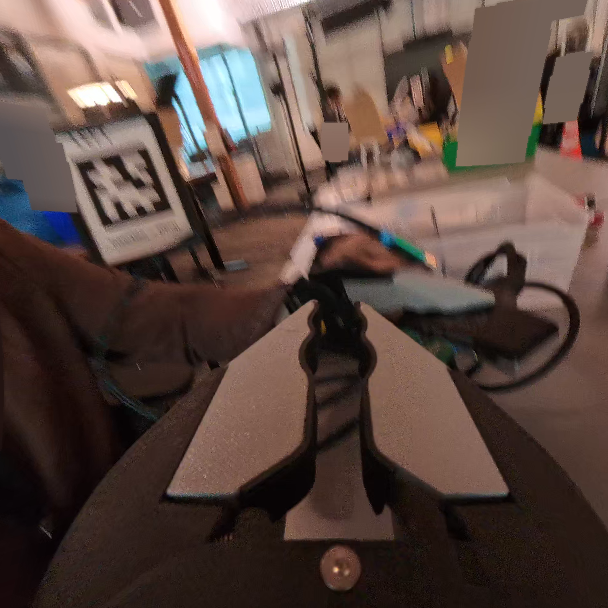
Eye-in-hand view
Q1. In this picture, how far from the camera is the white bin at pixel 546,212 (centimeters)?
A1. 42.4 cm.

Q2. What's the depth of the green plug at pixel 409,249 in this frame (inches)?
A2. 8.9 in.

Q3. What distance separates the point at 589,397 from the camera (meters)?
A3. 0.251 m.

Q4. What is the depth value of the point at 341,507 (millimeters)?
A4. 233 mm.

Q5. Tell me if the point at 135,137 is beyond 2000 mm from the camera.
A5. No.

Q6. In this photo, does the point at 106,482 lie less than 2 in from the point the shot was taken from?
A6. No.

